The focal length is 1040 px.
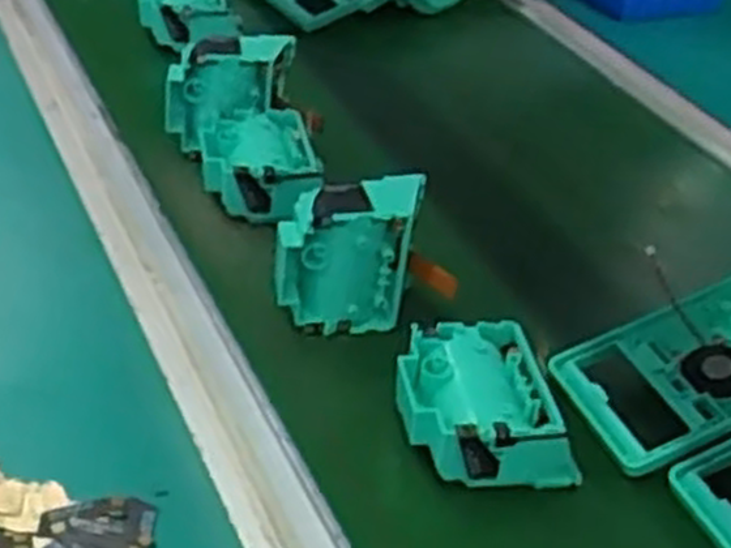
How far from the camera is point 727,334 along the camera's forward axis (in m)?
0.57

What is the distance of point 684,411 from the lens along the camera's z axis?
0.51 metres

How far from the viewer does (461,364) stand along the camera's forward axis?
489 millimetres

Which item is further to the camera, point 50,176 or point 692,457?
point 50,176

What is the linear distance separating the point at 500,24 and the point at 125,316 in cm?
57.1

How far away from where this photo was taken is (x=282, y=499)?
0.45 m

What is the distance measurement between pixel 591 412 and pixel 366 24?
50.2 cm

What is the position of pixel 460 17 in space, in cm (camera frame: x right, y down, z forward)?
(8.7, -23.7, 96.1)

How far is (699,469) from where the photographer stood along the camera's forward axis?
0.48m

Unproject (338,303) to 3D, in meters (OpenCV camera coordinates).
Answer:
(-0.014, 0.015, 0.540)

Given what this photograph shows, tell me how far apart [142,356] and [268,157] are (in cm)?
16.0

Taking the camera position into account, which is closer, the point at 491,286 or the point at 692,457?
the point at 692,457

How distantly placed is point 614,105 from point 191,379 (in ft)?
1.68

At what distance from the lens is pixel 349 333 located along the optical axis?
1.804 feet

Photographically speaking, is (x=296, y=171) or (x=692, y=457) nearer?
(x=692, y=457)

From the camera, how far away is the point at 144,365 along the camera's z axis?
1.659 ft

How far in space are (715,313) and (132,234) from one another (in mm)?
325

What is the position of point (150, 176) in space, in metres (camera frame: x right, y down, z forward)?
(-0.135, -0.061, 0.661)

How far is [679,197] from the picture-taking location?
0.76 m

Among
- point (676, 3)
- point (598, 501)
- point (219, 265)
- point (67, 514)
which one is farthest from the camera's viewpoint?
point (676, 3)

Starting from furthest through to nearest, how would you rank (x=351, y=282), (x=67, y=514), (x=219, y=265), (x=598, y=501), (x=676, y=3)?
1. (x=676, y=3)
2. (x=219, y=265)
3. (x=351, y=282)
4. (x=598, y=501)
5. (x=67, y=514)

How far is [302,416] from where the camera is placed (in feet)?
1.66

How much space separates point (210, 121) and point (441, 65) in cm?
29.2
